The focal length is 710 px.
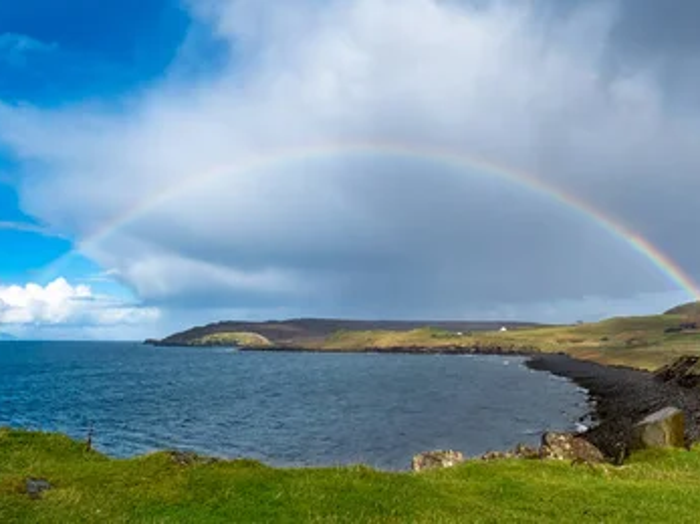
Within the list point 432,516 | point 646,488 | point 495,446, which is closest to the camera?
point 432,516

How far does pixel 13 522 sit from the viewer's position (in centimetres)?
2006

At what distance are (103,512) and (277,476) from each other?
6434 mm

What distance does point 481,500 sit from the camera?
23.5 metres

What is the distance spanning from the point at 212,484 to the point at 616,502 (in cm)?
1352

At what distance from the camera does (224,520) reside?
20.9 metres

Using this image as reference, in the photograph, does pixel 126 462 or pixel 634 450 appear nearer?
pixel 126 462

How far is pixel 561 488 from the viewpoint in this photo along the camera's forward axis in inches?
985

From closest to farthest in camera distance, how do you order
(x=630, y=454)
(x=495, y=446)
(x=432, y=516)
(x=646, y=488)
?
1. (x=432, y=516)
2. (x=646, y=488)
3. (x=630, y=454)
4. (x=495, y=446)

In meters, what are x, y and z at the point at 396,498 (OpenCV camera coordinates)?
(1.53, 7.82, 23.33)

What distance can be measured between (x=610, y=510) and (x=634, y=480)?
573cm

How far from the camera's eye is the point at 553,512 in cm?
2203

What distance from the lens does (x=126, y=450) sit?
66.5 meters

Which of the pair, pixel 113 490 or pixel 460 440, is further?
pixel 460 440

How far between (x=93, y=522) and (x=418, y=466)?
18.4 metres

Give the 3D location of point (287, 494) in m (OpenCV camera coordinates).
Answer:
(-2.07, 7.70, 23.37)

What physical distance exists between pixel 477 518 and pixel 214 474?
9.68 metres

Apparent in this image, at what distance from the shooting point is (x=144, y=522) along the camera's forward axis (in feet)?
66.8

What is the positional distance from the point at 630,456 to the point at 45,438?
87.7 feet

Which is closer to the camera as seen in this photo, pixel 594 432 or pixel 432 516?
pixel 432 516

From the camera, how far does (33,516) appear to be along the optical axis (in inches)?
812

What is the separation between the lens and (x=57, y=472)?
25.5m

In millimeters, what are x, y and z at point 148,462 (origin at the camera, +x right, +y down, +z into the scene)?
(-7667, 7624, 26864)
